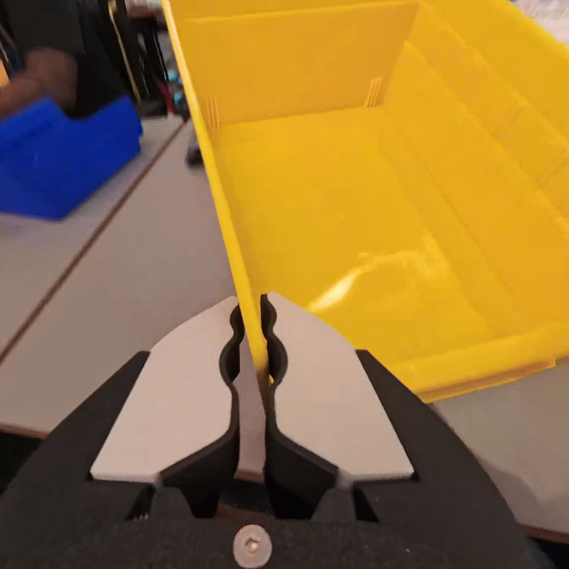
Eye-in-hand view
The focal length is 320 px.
By my estimate, the point at (422, 102) is 30.2 cm from the camera.
The estimated depth of the grey table @ (121, 291) from the camera is 40.7 cm.
The empty yellow bin @ (351, 207) lies at roughly 27.4 cm from the camera.
Measured from the camera, the farther of the point at (365, 385) and the point at (351, 184) is the point at (351, 184).
